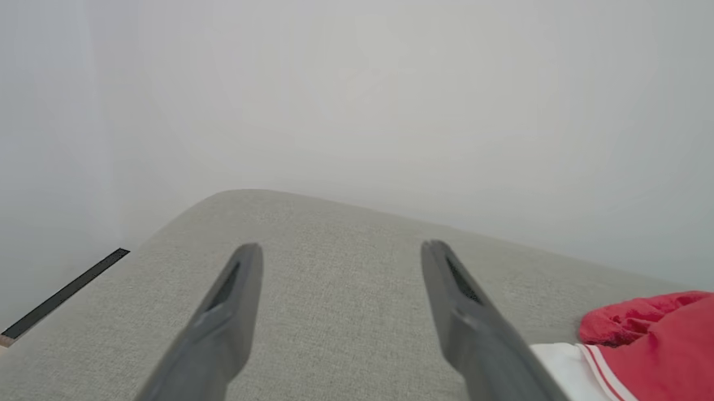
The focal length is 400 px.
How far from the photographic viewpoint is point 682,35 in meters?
0.485

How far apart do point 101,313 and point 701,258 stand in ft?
2.576

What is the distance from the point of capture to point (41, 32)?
0.558 meters

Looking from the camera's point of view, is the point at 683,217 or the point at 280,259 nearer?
the point at 280,259

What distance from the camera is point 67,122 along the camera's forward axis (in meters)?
0.642

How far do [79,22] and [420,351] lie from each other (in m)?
0.699

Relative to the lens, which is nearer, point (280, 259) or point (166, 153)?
point (280, 259)

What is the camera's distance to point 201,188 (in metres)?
0.713

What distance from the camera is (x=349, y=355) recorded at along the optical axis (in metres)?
0.293

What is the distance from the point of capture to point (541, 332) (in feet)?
1.098

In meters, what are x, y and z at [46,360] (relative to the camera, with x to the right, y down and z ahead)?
(-0.219, 0.113, 0.270)

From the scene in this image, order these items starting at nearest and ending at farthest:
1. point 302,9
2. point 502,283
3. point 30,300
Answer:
1. point 502,283
2. point 302,9
3. point 30,300

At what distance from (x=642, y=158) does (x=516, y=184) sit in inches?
6.65

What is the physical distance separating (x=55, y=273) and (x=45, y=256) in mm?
45

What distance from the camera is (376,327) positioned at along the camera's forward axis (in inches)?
12.52

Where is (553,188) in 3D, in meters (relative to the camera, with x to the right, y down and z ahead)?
(0.290, -0.017, 0.596)

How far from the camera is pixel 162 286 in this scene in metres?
0.344

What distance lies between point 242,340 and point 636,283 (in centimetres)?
46.8

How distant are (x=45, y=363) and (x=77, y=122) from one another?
532mm

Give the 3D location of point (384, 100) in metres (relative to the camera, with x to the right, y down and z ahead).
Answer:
(0.040, -0.145, 0.577)

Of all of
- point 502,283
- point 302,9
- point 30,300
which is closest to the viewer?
point 502,283

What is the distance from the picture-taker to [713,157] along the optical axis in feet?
1.776
